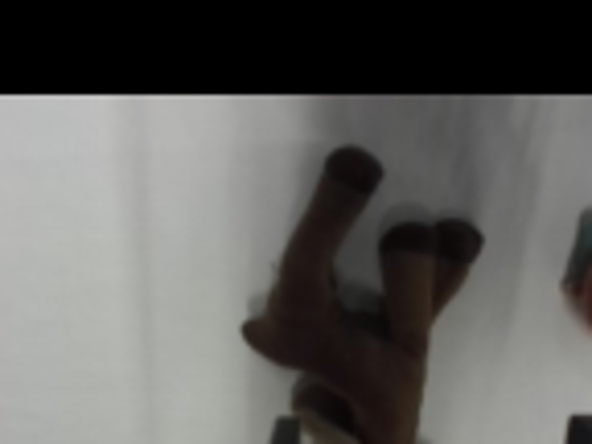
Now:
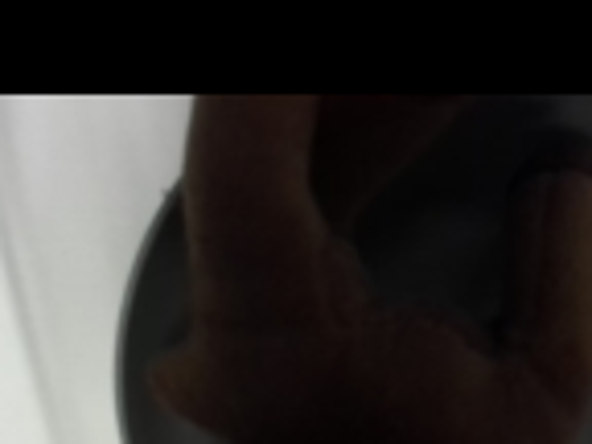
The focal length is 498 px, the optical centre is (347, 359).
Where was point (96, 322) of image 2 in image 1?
out of view
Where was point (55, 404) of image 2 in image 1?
out of view
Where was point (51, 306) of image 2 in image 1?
out of view
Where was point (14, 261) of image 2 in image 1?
out of view
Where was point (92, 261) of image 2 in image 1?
out of view
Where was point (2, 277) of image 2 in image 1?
out of view
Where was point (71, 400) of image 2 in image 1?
out of view
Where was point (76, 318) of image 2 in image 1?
out of view
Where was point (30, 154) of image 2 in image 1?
out of view
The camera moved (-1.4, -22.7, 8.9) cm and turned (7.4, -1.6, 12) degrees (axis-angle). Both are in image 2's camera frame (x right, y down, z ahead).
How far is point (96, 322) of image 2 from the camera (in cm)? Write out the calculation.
Match in image 1: out of view, so can't triangulate
Depth by eye ≈ 18.2 cm
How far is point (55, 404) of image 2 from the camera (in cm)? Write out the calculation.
Match in image 1: out of view, so can't triangulate
Depth by eye ≈ 18.7 cm
